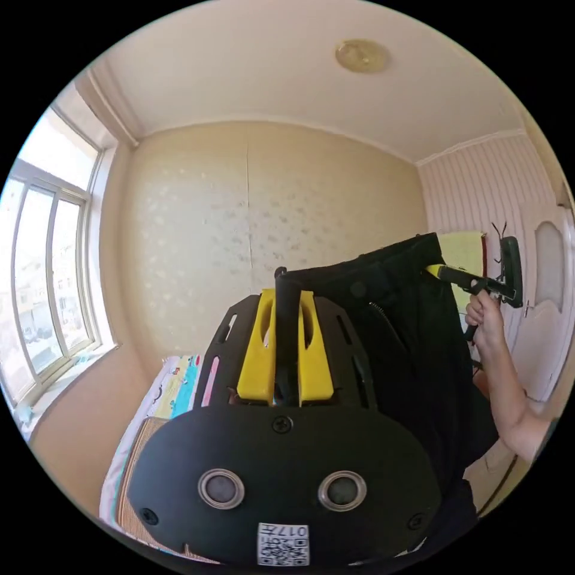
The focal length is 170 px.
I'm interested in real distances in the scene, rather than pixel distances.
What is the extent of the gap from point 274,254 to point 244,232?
420mm

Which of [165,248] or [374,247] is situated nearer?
[165,248]

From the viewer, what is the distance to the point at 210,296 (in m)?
1.620

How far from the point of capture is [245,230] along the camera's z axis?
5.242 ft

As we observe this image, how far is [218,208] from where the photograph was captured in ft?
4.898

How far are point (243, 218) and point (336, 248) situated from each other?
115.5 cm

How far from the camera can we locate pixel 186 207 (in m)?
1.402

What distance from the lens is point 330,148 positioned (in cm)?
171.7

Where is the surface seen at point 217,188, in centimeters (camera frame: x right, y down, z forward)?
(-74.7, -108.3, 144.7)

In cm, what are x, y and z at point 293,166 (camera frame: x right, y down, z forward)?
(4.1, -152.5, 167.4)

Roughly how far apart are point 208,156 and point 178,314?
1744mm

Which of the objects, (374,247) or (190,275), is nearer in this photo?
(190,275)

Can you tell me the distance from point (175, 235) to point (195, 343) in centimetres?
116.1

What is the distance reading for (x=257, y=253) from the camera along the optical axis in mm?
1793

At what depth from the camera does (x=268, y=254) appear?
1.825 m

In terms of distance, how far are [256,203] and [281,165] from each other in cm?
58.1

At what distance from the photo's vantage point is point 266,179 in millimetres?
1644

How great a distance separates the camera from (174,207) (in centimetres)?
136.5

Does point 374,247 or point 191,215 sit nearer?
point 191,215

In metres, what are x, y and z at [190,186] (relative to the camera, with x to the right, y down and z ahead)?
(-1.043, -1.122, 1.364)

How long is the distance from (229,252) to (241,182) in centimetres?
75.2
